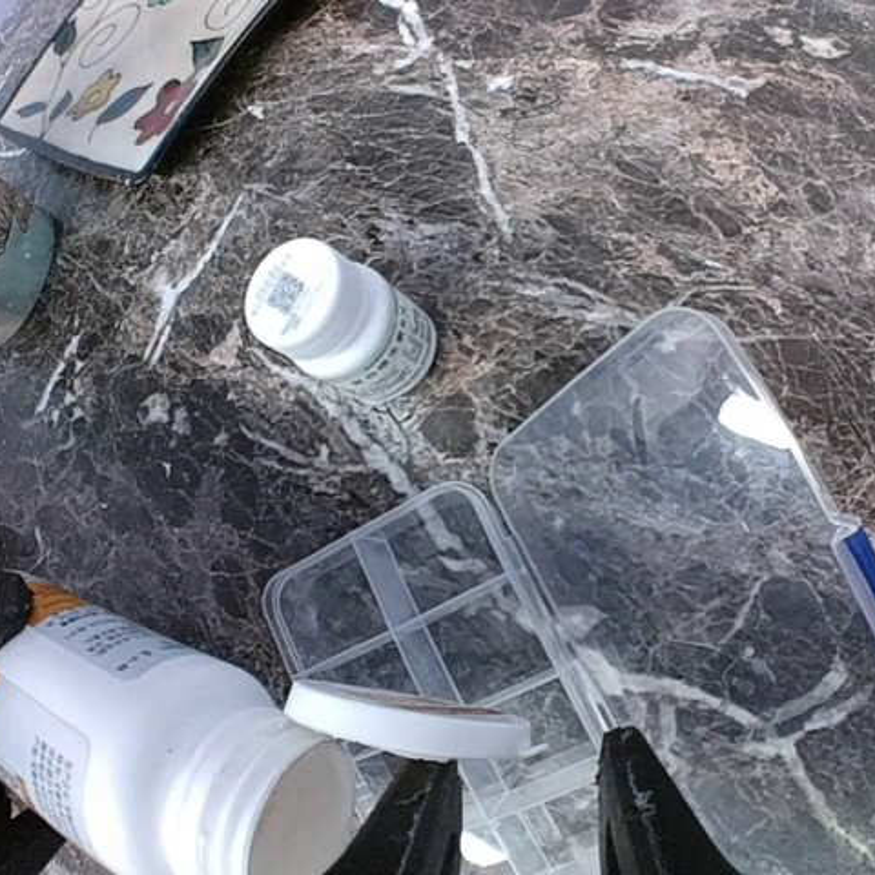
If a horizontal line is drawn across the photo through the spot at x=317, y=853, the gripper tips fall above it.
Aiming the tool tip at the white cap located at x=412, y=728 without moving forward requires 1.7 centimeters left and 1.4 centimeters up.
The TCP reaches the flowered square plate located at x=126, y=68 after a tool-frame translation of 20.1 centimeters left, 15.5 centimeters up and 22.3 centimeters forward.
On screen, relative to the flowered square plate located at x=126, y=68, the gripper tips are lower.
